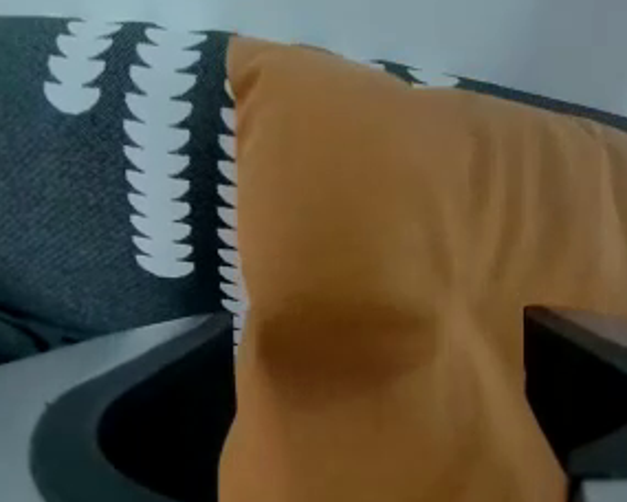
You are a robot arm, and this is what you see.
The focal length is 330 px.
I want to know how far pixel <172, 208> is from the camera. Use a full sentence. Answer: From where the picture was taken, pixel <172, 208> is about 227 mm away.
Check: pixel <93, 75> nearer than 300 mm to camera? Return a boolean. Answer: True
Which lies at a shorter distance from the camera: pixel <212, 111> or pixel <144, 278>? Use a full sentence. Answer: Looking at pixel <212, 111> and pixel <144, 278>, the camera sits closer to pixel <212, 111>.
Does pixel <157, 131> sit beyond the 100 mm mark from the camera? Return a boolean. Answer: True
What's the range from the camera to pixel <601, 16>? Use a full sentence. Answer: The estimated depth of pixel <601, 16> from the camera is 163 mm.
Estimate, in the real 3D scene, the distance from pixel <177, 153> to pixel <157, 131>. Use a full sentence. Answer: The 3D distance between pixel <177, 153> and pixel <157, 131> comes to 19 mm.
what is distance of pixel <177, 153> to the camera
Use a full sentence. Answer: In this image, the depth of pixel <177, 153> is roughly 206 mm.
